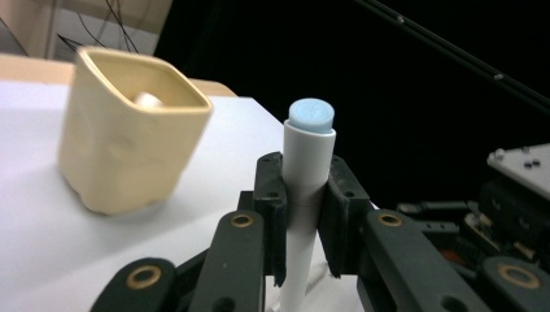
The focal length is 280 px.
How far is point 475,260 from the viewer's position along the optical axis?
202 mm

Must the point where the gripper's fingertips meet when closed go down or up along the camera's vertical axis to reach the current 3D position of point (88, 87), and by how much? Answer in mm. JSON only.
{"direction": "up", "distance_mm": 54}

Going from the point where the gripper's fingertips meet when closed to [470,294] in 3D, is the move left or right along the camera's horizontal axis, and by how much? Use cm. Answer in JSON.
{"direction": "right", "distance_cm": 2.3}

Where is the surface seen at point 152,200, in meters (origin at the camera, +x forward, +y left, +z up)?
(0.259, 0.113, -0.041)

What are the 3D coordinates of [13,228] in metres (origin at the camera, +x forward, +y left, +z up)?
(0.194, 0.181, -0.050)

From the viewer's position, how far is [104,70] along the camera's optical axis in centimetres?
22.4

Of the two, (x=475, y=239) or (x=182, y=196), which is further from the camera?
(x=182, y=196)

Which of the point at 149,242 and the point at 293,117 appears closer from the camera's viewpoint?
the point at 293,117

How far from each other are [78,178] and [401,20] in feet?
3.72

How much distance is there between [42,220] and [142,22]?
1712 millimetres

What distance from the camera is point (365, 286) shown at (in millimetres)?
74

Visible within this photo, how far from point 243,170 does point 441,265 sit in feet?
1.16

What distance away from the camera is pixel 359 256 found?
0.258 feet

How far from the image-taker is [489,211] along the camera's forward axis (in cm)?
20.7

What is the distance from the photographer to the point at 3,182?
0.21 m

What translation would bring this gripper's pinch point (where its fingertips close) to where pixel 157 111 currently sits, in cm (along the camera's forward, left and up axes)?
(7.5, 8.8, 3.8)

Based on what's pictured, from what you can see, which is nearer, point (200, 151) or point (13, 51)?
point (200, 151)

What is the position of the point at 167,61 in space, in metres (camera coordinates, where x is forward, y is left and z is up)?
(1.454, 0.554, 0.489)

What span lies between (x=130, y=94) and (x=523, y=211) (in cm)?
31.9

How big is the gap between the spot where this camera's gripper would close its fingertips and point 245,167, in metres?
0.30

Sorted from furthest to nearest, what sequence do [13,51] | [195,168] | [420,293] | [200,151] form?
[13,51], [200,151], [195,168], [420,293]

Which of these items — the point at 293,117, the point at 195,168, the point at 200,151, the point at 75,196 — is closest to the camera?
the point at 293,117

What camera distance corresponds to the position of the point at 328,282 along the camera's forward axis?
312 millimetres

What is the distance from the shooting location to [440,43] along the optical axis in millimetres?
983

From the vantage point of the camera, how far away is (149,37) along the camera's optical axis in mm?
1765

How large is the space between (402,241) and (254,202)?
0.128 feet

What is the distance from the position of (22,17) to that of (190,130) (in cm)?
181.1
